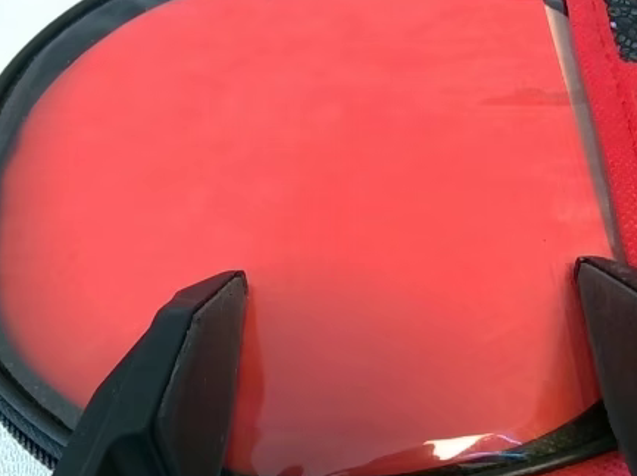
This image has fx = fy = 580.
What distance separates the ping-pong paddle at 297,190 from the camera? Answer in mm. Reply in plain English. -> It's about 144 mm away.
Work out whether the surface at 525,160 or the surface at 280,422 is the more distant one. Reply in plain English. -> The surface at 525,160 is the farther one.
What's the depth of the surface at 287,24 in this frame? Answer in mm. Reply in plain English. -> That's 176 mm.
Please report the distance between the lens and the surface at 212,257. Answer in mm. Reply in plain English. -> The camera is 137 mm from the surface at 212,257.
